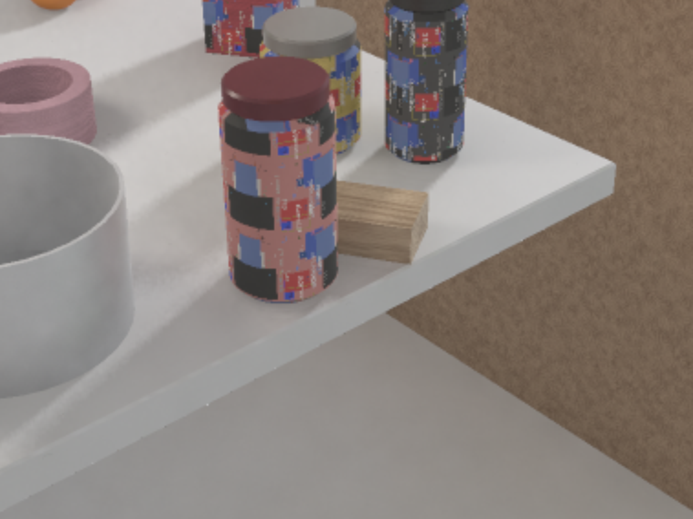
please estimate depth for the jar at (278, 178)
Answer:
802 millimeters
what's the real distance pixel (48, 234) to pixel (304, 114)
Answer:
231 millimeters
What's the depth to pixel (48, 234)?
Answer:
904 millimeters
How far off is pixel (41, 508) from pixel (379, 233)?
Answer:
843 millimeters
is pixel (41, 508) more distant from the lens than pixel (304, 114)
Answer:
yes
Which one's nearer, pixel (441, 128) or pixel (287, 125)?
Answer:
pixel (287, 125)
